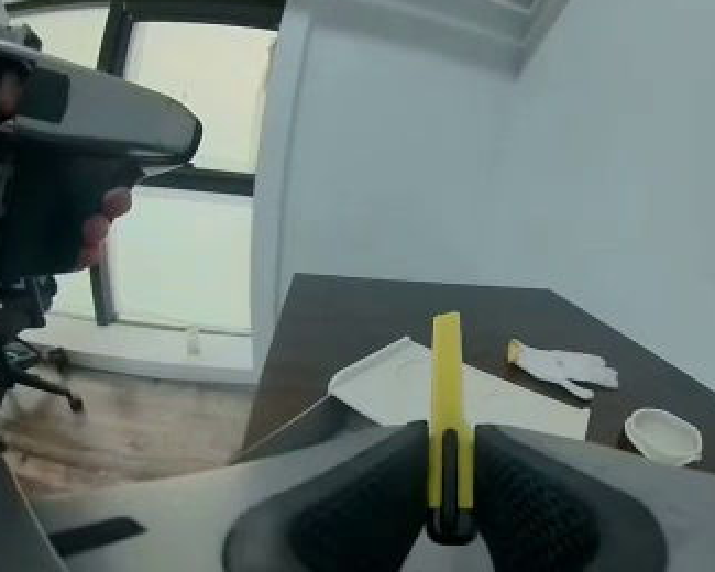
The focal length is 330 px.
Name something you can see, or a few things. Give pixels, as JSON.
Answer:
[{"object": "yellow utility knife", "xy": [443, 394]}]

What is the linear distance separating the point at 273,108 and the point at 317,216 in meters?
0.500

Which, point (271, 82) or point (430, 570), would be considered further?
point (271, 82)

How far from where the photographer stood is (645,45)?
0.560 m

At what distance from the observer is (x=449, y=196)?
149.0 cm

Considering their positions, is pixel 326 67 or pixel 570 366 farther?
pixel 326 67

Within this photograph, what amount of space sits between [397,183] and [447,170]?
0.247 meters

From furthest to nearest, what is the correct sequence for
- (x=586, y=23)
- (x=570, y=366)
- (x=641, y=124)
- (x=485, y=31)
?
1. (x=485, y=31)
2. (x=586, y=23)
3. (x=641, y=124)
4. (x=570, y=366)

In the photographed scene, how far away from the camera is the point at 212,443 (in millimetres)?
1343

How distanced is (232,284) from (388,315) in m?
1.394

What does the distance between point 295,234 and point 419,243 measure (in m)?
0.571

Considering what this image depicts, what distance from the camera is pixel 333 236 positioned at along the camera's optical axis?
153.6 centimetres

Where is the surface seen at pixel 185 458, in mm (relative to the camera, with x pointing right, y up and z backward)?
(-697, -670, -1244)

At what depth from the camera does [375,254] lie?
157.1cm

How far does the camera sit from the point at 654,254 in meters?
0.597

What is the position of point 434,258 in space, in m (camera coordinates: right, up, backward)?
(0.371, 0.133, -1.590)

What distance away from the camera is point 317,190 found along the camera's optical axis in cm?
146.3

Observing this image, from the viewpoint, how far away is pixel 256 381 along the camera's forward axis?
5.729 ft
